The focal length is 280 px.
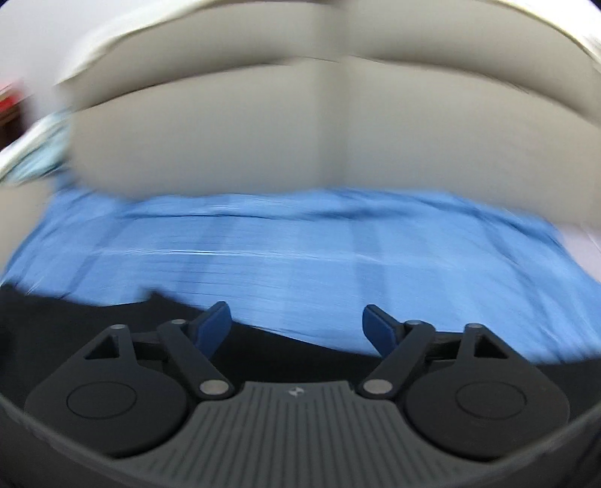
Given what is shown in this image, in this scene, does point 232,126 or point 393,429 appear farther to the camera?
point 232,126

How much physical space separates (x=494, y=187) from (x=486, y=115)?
11.9 cm

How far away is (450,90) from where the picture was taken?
1.147 feet

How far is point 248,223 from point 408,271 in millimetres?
228

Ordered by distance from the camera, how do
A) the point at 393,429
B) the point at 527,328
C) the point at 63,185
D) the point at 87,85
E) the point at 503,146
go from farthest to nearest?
the point at 63,185, the point at 87,85, the point at 503,146, the point at 527,328, the point at 393,429

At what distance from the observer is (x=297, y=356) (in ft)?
0.714

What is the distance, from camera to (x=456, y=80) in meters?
0.344

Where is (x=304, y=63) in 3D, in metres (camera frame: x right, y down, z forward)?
(0.011, -0.291, 0.405)

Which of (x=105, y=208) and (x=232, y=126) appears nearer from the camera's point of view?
(x=232, y=126)

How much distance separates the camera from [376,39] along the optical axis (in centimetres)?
36.1

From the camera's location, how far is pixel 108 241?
1.275 ft

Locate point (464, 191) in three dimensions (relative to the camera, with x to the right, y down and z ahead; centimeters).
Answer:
(26.8, -7.4, 39.0)

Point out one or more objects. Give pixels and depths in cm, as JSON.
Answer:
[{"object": "blue sheet", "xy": [300, 255], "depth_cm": 33.1}, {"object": "pants", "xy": [94, 327], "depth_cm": 22.2}]

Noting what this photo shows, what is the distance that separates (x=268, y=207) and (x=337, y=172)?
0.128 meters

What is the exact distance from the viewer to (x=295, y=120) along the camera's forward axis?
42.2cm

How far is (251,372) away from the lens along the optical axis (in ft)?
0.659

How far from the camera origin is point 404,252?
32.4cm

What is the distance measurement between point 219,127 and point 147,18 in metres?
0.315
